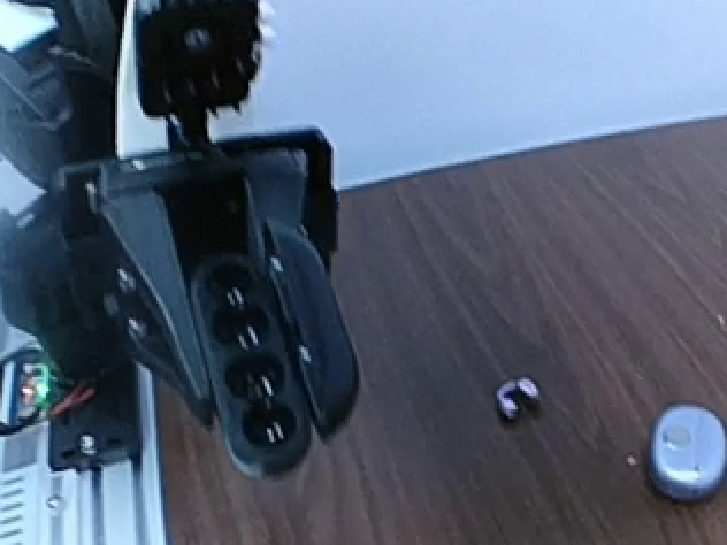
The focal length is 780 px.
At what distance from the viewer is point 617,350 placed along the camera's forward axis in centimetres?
52.2

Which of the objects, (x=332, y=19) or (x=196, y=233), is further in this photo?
(x=332, y=19)

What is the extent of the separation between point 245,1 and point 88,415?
15.49 inches

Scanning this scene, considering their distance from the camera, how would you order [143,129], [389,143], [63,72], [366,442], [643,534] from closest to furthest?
[143,129], [63,72], [643,534], [366,442], [389,143]

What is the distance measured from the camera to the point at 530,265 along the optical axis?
0.605 m

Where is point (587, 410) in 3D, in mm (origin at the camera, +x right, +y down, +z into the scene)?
(145, 89, 485)

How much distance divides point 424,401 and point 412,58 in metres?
0.356

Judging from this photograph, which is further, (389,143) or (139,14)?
(389,143)

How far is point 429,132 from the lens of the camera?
0.774 m

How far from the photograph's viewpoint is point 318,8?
669 millimetres

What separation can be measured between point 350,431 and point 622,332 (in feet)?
0.675

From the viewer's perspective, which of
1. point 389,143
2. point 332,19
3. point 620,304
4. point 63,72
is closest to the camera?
point 63,72

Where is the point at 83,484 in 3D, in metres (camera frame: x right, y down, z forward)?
(-0.193, 0.136, 0.494)

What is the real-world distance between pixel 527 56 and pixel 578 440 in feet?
1.410

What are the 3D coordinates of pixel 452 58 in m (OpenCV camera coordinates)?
(0.080, -0.206, 0.731)

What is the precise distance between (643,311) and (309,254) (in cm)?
38.9

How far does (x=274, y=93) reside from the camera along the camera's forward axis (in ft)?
2.311

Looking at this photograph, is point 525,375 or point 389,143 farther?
point 389,143

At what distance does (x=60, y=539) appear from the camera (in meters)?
0.462

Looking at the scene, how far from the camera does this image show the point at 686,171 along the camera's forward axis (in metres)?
0.685

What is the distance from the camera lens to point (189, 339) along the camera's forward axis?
224 mm

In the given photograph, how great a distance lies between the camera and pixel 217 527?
1.496 feet

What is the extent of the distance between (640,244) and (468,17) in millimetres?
273
